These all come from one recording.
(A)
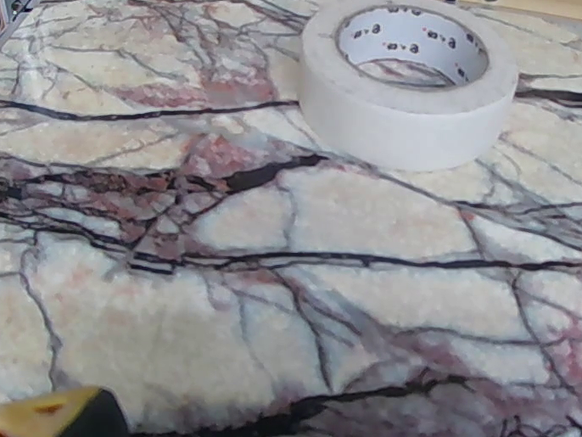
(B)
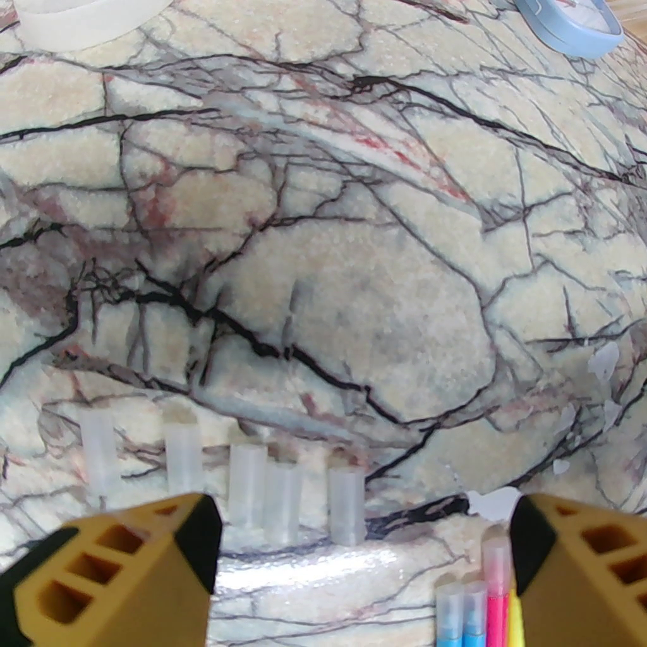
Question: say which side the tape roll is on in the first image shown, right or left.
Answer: right

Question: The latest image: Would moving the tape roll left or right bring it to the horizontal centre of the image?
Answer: right

